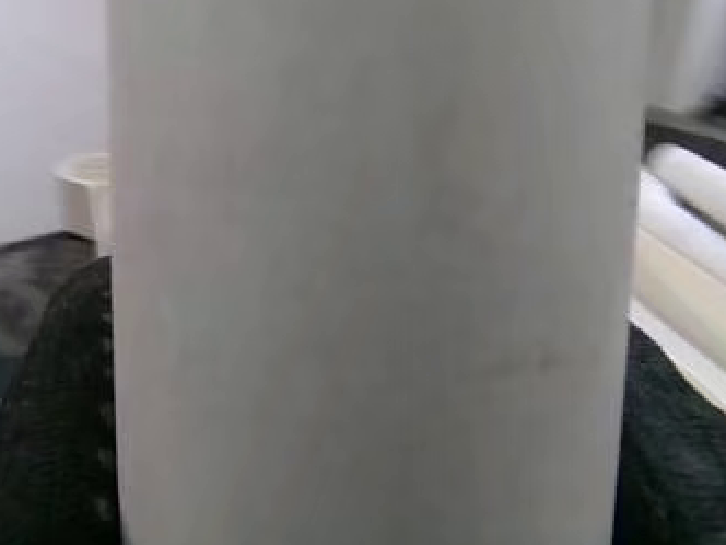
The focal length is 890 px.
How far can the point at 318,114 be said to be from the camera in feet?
0.172

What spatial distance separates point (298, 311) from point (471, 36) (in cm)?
1.9

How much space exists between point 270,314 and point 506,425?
1.6 cm

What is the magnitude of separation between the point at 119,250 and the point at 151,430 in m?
0.012

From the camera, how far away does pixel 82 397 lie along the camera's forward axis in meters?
0.065

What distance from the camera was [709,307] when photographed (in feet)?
1.455

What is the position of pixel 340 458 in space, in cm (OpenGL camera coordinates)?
(-0.1, -1.1, -5.4)

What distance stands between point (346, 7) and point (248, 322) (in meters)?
0.020

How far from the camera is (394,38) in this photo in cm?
5.3

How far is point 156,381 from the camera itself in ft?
0.184

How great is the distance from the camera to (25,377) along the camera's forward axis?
6.7 centimetres

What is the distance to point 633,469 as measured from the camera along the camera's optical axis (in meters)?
0.067

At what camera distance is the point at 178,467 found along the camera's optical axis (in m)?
0.056

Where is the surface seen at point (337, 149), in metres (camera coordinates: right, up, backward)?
(-0.002, 0.007, -0.052)

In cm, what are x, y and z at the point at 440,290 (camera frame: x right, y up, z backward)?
(0.4, -0.1, -5.4)

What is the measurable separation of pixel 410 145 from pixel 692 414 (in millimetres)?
34

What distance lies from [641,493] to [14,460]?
4.4 cm

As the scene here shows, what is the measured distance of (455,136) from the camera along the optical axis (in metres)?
0.054
